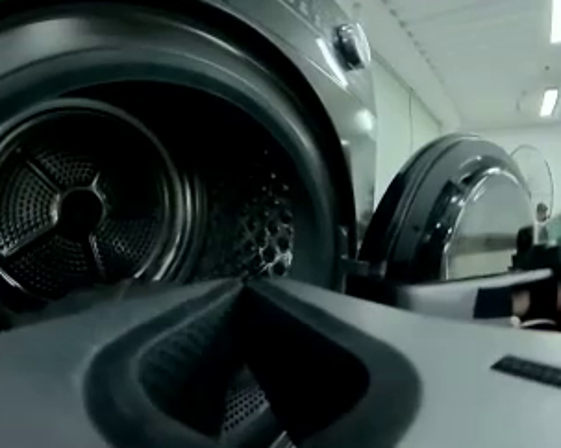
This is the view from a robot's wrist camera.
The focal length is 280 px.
Seen from the camera, of the surface at (371, 224) and the surface at (398, 89) the further one is the surface at (398, 89).
The surface at (474, 110) and the surface at (393, 91) are 2.89 meters apart.
The surface at (415, 26) and the surface at (478, 208) differ in depth, and the closer of them is the surface at (478, 208).
Of the surface at (474, 110) and the surface at (30, 284), the one with the larger depth is the surface at (474, 110).
The distance separating the surface at (398, 89) and the surface at (371, 224) is roughly 3.44 meters.
The estimated distance from the surface at (415, 26) to the surface at (478, 208) is 3.22 meters.
